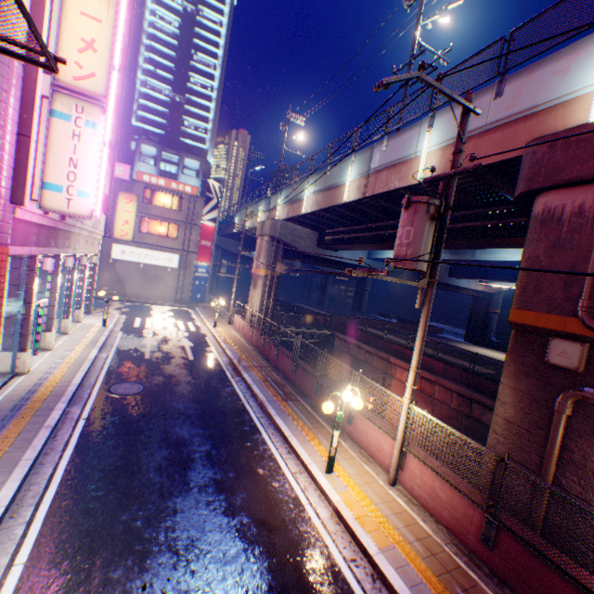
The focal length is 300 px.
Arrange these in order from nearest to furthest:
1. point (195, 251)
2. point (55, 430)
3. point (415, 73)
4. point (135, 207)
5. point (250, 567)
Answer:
point (250, 567) < point (415, 73) < point (55, 430) < point (135, 207) < point (195, 251)

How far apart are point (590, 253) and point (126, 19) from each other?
84.8ft

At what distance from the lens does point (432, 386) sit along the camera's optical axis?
19328 millimetres

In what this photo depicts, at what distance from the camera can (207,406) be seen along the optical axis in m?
10.8

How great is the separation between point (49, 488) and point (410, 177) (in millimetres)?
14231

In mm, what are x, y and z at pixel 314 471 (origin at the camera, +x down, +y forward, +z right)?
(4603, 7855, 454)

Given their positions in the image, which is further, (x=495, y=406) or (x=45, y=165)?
(x=45, y=165)

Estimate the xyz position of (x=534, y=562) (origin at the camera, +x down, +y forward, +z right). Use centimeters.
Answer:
(460, 513, 410)

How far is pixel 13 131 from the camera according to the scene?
24.1ft

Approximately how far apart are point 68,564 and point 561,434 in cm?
942

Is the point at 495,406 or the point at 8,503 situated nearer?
the point at 8,503

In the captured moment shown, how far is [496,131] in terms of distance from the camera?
29.4 ft

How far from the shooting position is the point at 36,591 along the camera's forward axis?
436 centimetres

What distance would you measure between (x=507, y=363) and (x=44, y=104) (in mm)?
14775

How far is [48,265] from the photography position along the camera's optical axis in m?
10.4

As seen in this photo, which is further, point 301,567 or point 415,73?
point 415,73

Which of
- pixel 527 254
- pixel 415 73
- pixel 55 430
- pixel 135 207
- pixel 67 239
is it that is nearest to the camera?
pixel 415 73

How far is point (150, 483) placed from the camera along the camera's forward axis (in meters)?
6.78

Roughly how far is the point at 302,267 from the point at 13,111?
48943 mm

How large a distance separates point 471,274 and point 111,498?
108 feet

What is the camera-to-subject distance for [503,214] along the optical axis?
11.8 m

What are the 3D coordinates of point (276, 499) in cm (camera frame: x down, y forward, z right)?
(472, 692, -49)

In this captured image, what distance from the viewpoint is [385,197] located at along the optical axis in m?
14.5
